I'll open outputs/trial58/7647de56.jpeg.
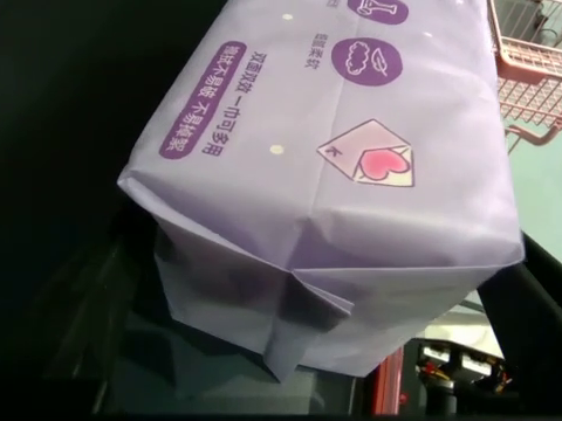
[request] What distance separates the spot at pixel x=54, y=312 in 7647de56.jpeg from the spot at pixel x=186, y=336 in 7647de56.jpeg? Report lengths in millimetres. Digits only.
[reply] 90
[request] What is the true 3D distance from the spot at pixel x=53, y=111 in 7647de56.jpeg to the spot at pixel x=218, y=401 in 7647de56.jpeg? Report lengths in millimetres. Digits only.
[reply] 181
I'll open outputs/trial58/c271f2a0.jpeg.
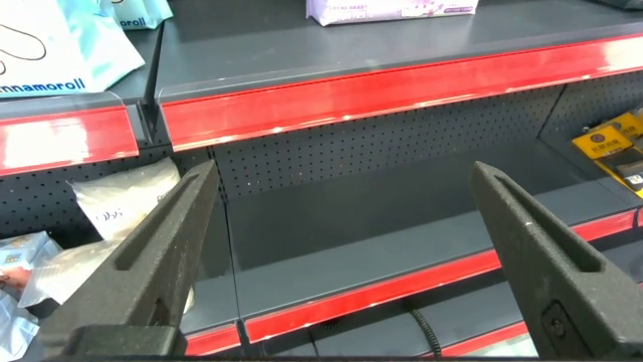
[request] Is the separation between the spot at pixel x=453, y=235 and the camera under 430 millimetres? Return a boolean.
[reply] False
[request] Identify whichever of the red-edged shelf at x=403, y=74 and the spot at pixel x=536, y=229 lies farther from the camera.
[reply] red-edged shelf at x=403, y=74
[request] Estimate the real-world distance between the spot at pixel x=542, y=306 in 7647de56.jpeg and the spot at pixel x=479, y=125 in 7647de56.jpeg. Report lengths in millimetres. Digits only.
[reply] 45
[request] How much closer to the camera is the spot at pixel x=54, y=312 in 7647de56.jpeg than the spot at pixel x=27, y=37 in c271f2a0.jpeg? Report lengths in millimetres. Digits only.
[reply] 158
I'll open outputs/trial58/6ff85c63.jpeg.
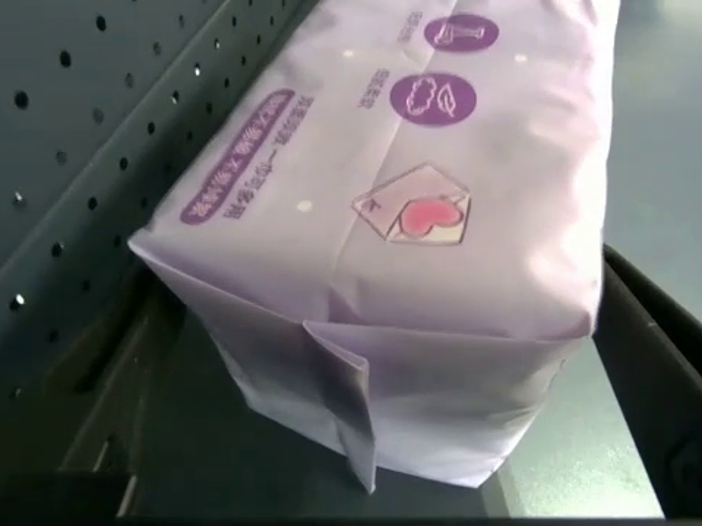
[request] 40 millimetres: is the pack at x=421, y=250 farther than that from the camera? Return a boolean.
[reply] True
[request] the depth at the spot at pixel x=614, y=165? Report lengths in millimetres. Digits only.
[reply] 234
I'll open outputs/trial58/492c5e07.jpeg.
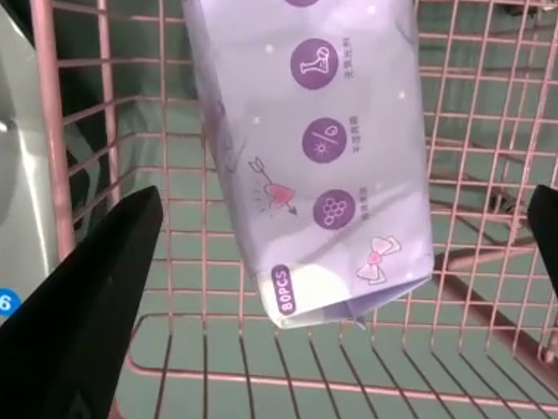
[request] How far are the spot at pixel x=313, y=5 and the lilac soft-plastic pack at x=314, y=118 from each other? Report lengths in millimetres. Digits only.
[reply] 44
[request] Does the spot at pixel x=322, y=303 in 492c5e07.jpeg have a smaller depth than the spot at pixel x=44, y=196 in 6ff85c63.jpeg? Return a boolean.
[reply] False
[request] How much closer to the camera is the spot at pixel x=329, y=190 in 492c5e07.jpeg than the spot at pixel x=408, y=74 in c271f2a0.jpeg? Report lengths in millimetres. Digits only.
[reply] 96
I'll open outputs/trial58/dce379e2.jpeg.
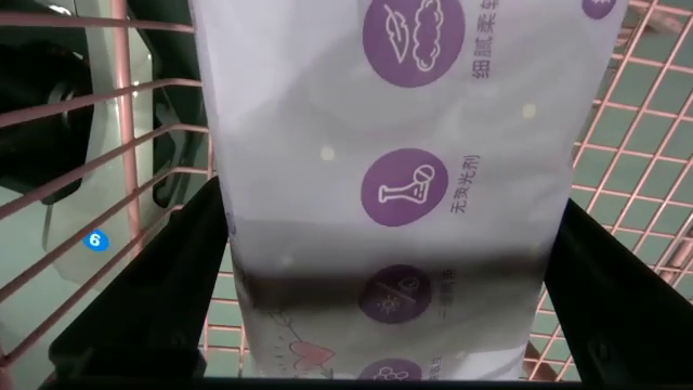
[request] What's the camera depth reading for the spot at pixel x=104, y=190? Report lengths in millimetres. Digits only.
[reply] 589
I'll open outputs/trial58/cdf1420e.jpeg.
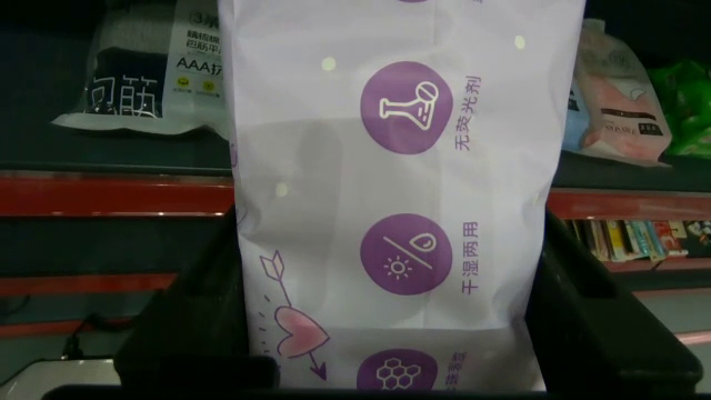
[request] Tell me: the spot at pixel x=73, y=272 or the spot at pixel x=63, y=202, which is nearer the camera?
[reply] spot at pixel x=63, y=202
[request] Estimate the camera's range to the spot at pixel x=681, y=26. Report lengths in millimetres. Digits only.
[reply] 523
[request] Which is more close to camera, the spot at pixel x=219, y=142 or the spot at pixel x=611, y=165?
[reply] spot at pixel x=219, y=142
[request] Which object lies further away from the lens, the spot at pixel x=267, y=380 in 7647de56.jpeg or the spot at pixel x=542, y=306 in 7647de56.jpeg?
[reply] spot at pixel x=267, y=380 in 7647de56.jpeg
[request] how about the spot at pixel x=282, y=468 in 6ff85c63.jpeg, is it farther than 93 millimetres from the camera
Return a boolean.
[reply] True
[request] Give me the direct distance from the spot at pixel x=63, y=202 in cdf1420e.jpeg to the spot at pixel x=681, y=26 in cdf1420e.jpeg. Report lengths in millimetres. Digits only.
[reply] 797
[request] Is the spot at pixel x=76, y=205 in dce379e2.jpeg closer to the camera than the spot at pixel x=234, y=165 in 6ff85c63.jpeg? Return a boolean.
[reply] False
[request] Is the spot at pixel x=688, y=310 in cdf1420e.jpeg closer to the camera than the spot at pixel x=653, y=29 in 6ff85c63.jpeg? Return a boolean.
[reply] False
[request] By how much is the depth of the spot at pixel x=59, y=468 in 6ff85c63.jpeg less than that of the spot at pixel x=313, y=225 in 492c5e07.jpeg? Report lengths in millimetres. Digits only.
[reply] 149
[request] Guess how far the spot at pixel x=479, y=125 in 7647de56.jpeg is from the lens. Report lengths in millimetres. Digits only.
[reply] 98
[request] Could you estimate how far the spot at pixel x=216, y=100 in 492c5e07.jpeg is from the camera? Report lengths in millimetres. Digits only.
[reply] 197
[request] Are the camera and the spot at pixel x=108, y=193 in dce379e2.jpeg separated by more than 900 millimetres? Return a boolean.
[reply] False
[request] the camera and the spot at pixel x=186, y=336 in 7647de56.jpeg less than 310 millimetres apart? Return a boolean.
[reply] True
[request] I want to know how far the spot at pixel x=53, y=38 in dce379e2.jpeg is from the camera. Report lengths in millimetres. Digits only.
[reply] 503
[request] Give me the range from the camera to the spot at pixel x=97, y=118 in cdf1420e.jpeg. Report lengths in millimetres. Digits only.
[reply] 280
